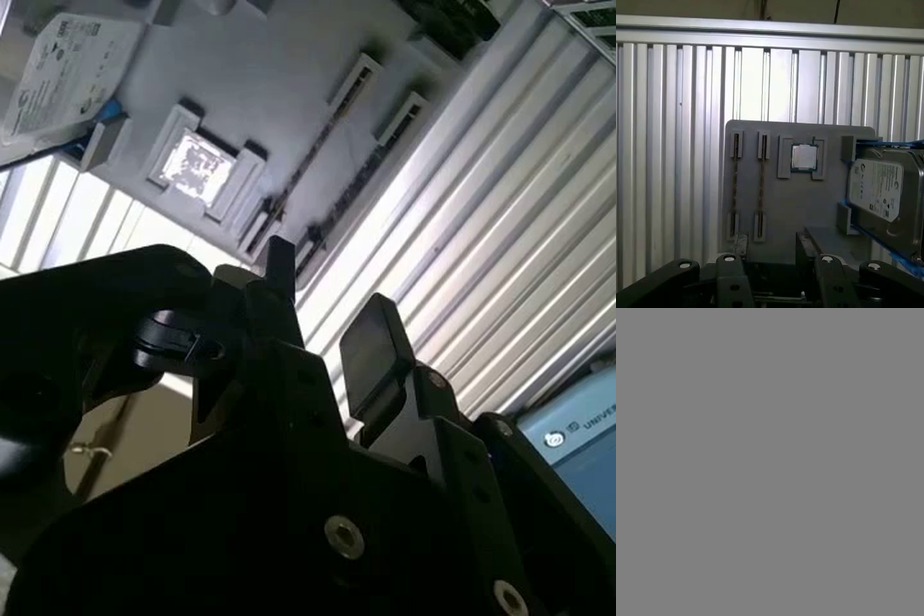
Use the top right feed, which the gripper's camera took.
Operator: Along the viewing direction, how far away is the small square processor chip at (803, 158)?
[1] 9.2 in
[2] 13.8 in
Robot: [2]
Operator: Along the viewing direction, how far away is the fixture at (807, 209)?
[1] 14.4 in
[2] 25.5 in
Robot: [1]
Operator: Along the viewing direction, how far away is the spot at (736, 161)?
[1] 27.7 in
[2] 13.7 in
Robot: [2]
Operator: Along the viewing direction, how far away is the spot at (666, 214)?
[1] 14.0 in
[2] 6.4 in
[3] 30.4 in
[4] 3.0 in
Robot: [1]
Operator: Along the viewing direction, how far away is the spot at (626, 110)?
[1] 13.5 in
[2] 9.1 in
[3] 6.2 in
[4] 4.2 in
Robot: [1]
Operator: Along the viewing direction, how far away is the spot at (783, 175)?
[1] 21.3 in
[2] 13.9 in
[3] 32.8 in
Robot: [2]
